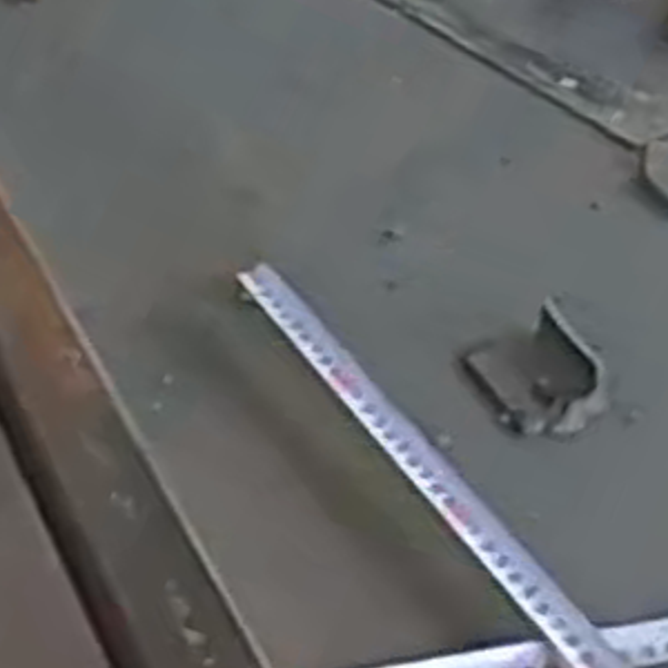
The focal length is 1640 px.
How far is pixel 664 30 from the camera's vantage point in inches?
42.75

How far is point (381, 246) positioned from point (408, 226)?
0.088 ft

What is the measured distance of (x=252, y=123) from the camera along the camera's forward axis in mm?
1013

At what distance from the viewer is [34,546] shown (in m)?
0.70

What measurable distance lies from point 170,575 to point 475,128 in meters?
0.52

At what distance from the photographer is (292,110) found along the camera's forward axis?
102.8cm

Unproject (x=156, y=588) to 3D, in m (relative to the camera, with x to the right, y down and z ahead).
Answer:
(-0.059, 0.085, 0.542)

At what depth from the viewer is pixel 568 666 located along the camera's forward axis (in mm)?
635

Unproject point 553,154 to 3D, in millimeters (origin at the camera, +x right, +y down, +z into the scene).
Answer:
(128, -104, 964)

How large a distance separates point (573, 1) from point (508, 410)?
45.6 cm

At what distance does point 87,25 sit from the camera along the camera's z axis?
1.13 m

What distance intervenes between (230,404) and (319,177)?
218 millimetres

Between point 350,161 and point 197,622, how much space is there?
1.594 ft

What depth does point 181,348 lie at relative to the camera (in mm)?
808

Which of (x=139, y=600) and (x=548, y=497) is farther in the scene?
(x=548, y=497)

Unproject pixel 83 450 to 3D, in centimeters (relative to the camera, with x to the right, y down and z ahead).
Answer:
(-9.1, 4.2, 59.2)

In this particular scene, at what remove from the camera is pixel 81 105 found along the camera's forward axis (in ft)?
3.42

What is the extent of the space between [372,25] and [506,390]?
41.2cm

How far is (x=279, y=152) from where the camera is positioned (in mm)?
980
